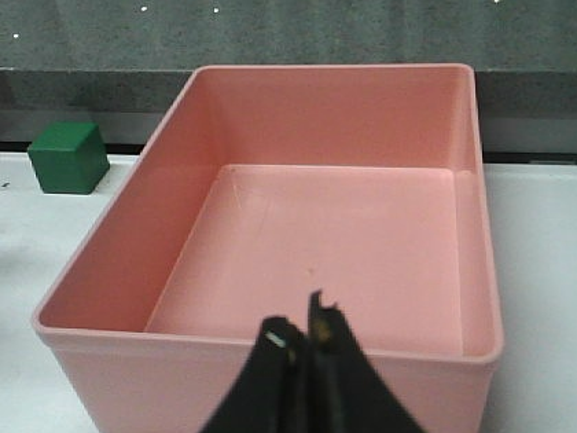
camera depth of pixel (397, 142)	23.6 inches
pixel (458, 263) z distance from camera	20.2 inches
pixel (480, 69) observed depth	22.3 inches
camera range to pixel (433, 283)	19.6 inches
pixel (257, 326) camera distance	18.8 inches
